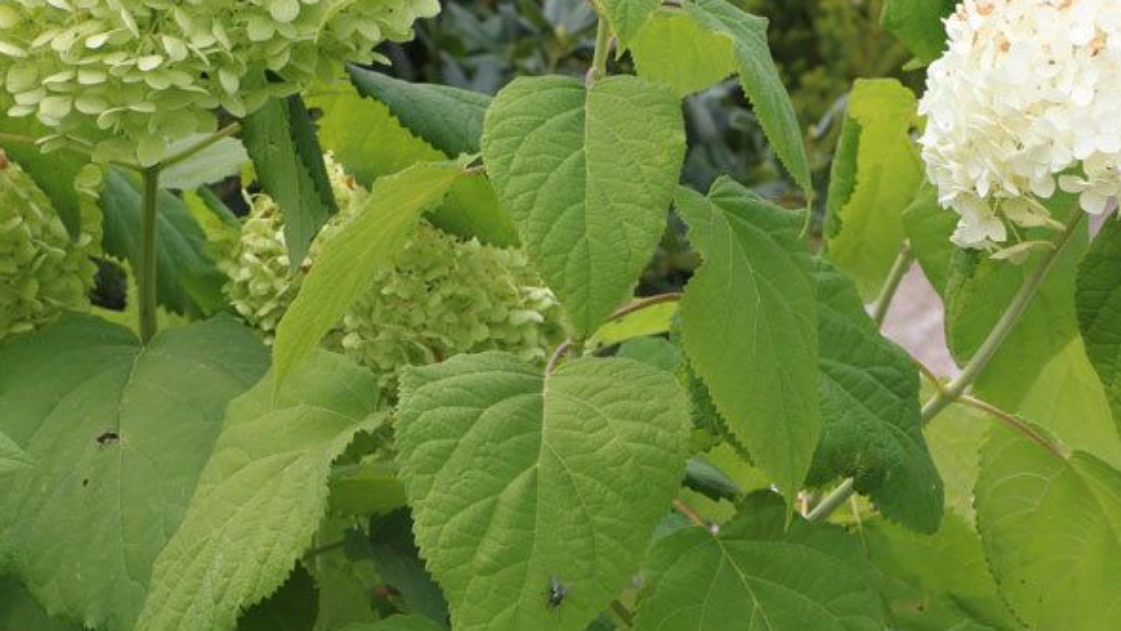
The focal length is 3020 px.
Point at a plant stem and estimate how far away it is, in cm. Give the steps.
Location: (975, 360)
Opposite edges: (819, 519), (1085, 215)
Span in the image = sqrt((1085 - 819)^2 + (519 - 215)^2) = 404 px
Physical span: about 17.0 cm
Depth = focal length * physical span / span in the image = 3020 * 17.0 / 404 = 127.1 cm
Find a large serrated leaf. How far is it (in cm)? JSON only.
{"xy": [536, 498], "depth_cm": 108.0}
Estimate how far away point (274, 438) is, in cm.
117.1
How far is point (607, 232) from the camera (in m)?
1.077
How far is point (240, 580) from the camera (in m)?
1.115
